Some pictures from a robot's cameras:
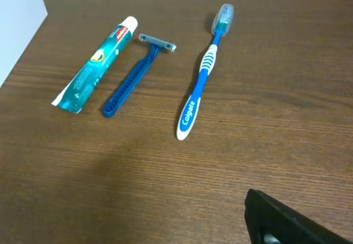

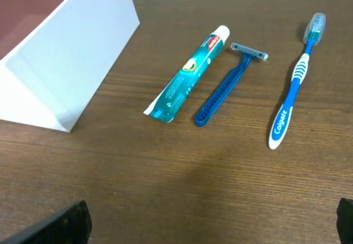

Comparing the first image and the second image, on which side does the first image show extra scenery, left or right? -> right
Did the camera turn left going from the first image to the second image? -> yes
